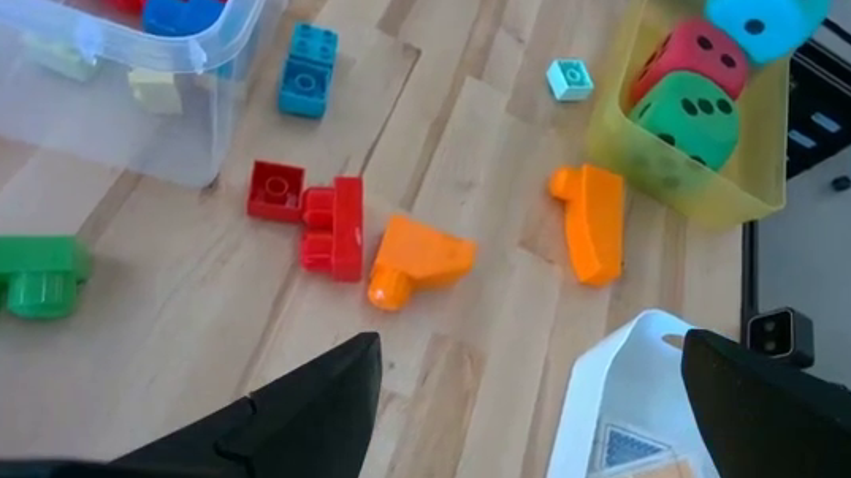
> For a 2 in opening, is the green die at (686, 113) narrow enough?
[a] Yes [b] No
[b]
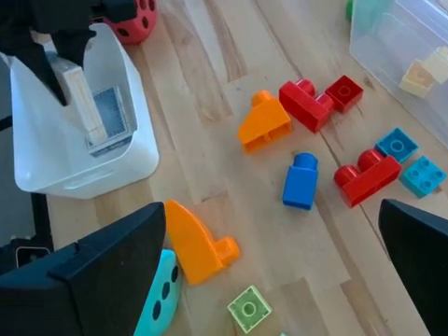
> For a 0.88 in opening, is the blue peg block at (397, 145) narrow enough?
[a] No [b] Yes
[a]
